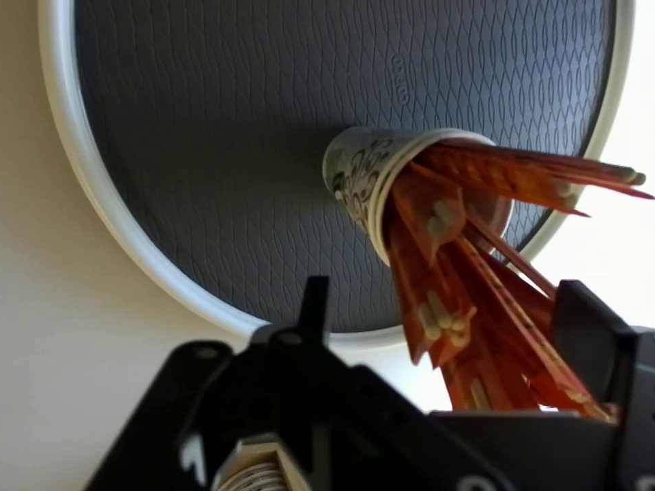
What's the camera depth reading for the spot at (161,320)? A rough figure will do. Reply in plain English.
Close to 391 mm.

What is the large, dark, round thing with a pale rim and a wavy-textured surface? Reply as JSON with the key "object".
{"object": "round tray or tabletop"}

Give the depth of the spot at (2,224) relative to the camera. A rough figure will do. Reply in plain English.
Roughly 329 mm from the viewpoint.

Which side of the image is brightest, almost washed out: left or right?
The right side

How far does the camera sit from the spot at (103,262)? A rough figure will do. Reply in plain English.
Around 359 mm.

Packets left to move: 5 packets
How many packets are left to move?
There are 5 packets left to move.

From where the camera is, is the spot at (576,294) the more distant one compared to the cup at (359,171)? Yes or no?
No.

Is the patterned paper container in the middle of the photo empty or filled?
Filled

